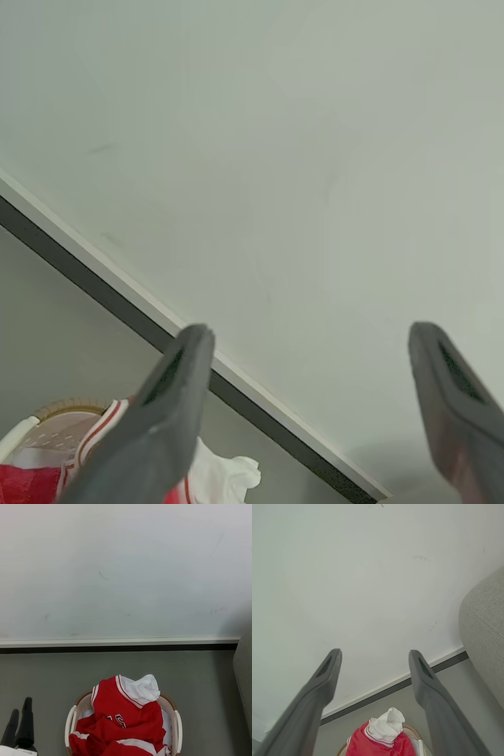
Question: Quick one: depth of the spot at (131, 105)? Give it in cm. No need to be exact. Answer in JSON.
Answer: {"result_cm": 58}

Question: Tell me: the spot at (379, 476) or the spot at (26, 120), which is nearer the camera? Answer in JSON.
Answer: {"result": "spot at (26, 120)"}

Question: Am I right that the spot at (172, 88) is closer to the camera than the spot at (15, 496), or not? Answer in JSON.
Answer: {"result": false}

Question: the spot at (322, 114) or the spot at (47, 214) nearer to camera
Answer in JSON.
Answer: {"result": "spot at (322, 114)"}

